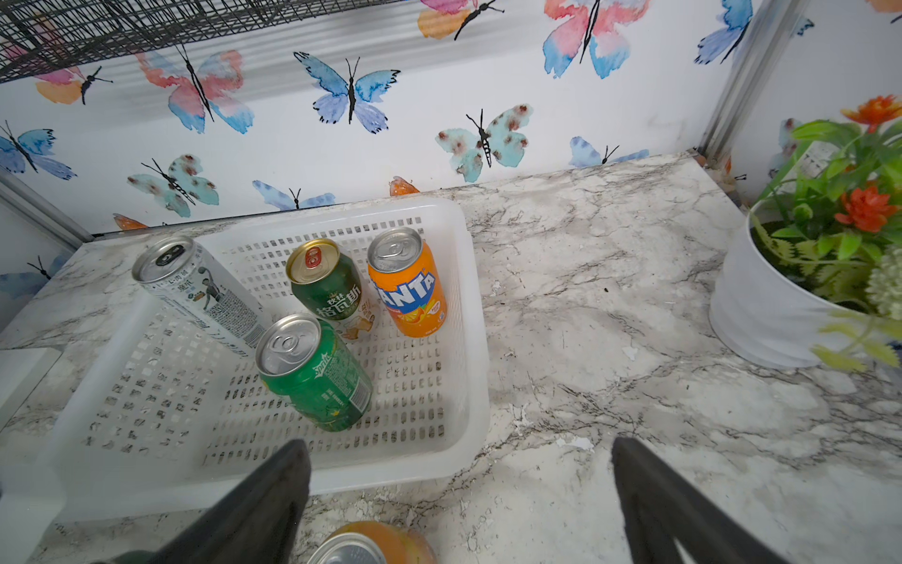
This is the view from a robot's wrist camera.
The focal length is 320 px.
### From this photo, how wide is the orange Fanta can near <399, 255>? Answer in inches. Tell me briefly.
It's about 2.3 in across.

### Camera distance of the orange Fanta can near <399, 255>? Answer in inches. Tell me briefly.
11.5 in from the camera.

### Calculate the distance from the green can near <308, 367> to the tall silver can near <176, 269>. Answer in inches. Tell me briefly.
roughly 6.0 in

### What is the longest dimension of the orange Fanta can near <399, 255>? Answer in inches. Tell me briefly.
I'd say 4.6 in.

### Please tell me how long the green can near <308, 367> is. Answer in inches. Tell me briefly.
It measures roughly 4.5 in.

